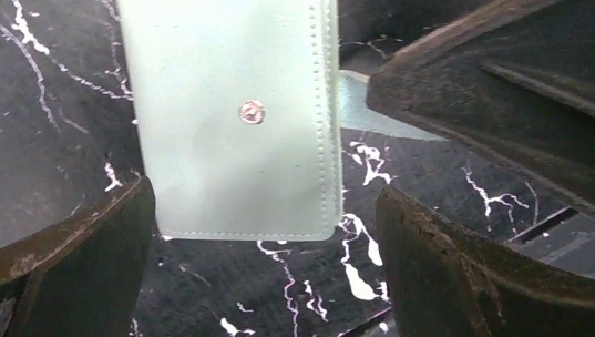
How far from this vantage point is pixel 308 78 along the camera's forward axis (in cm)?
15.8

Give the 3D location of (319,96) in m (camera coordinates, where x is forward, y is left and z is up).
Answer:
(0.160, -0.007, 0.024)

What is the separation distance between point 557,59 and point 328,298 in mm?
167

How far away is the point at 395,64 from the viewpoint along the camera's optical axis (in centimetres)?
13.5

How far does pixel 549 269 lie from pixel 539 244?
19.7 cm

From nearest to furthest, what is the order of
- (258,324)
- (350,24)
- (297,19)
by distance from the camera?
1. (297,19)
2. (350,24)
3. (258,324)

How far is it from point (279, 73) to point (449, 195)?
12.0cm

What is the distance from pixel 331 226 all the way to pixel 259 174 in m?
0.03

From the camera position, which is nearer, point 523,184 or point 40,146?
point 40,146

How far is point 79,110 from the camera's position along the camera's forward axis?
0.18 metres

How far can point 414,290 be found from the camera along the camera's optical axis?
113 millimetres

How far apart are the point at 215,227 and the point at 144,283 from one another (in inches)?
2.40

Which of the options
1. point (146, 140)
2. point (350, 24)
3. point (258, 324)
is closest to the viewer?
point (146, 140)

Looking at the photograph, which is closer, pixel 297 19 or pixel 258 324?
pixel 297 19

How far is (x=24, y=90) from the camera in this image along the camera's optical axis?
0.577 ft

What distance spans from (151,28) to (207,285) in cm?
12.3

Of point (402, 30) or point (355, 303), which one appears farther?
point (355, 303)

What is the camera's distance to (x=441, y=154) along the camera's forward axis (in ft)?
0.75

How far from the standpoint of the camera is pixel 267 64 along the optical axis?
158mm

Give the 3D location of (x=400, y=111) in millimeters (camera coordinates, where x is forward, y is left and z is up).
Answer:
(140, -30, 17)

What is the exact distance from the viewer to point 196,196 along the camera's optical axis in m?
0.18

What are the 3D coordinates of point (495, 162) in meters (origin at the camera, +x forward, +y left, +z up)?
(0.128, -0.052, 0.002)

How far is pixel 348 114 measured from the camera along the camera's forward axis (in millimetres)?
162
